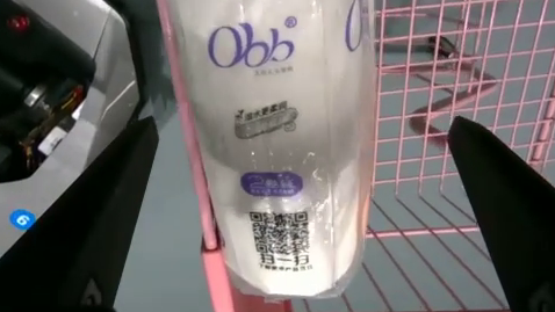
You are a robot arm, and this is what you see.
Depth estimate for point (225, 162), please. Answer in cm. 15.5 cm
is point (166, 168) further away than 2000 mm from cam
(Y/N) N
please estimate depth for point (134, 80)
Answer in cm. 63.4 cm
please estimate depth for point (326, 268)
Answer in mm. 177 mm
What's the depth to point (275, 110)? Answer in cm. 13.5 cm
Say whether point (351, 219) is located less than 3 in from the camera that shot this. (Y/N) N
